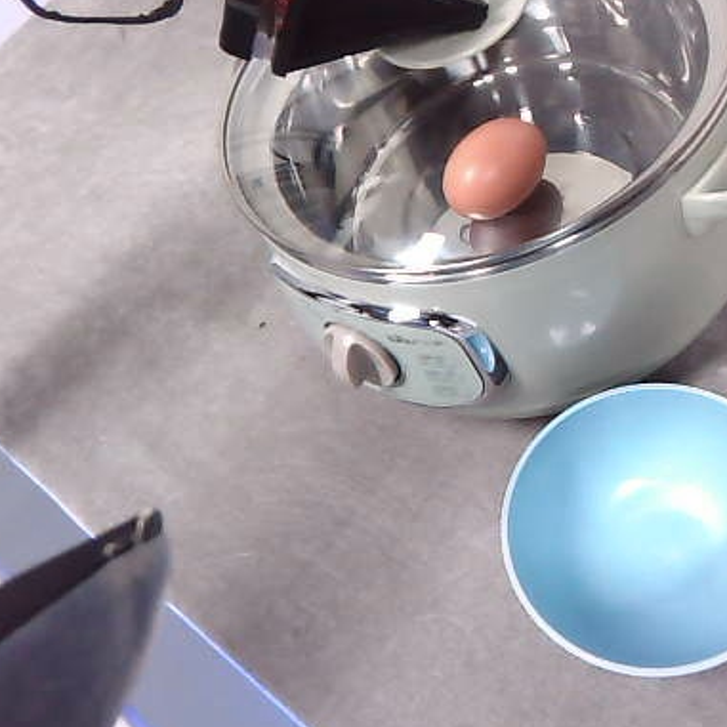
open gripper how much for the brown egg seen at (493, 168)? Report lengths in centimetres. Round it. The estimated width of the brown egg seen at (493, 168) is 4 centimetres.
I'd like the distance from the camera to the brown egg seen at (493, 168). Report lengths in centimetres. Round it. The brown egg seen at (493, 168) sits 42 centimetres from the camera.
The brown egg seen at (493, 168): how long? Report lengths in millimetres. Based on the photo, the length of the brown egg seen at (493, 168) is estimated at 59 millimetres.
